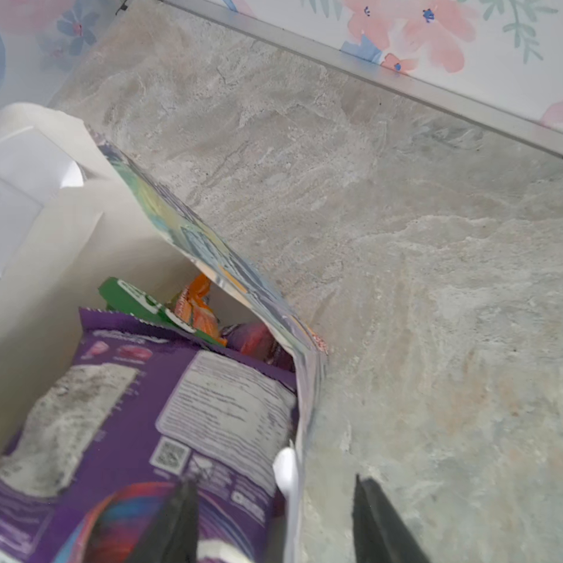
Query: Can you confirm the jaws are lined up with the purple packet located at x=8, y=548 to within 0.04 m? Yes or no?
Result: no
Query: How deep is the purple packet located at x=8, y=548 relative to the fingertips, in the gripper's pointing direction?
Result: around 0.012 m
